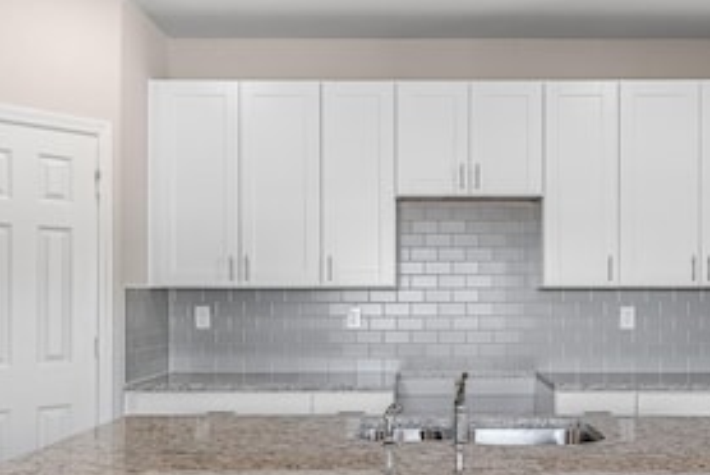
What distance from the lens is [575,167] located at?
14.3ft

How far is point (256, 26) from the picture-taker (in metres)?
4.64

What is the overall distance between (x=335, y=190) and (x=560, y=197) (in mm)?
1142

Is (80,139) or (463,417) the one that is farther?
(80,139)

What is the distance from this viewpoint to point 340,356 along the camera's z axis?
4.73 metres

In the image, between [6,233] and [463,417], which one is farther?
[6,233]

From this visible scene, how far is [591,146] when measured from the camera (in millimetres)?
4343

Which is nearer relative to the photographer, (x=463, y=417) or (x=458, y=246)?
(x=463, y=417)

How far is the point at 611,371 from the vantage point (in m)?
4.55

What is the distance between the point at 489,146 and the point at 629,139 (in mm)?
714

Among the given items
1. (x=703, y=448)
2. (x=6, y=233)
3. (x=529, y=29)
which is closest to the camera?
(x=703, y=448)

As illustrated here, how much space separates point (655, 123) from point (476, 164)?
0.93 metres

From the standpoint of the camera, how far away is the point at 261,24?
4.59 meters

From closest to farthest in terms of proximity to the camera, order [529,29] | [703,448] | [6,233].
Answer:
[703,448] < [6,233] < [529,29]

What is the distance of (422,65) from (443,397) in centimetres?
180

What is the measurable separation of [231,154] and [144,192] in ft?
1.54

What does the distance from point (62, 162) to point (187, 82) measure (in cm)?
83

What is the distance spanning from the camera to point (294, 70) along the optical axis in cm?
484

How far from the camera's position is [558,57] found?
4.73m

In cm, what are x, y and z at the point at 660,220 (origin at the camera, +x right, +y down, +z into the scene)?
(155, -9, 429)

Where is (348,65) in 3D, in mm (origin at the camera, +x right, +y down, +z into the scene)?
(-21, -932, 4815)

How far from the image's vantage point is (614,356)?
4581 mm

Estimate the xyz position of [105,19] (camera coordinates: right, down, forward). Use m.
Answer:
(-1.12, -0.98, 4.16)
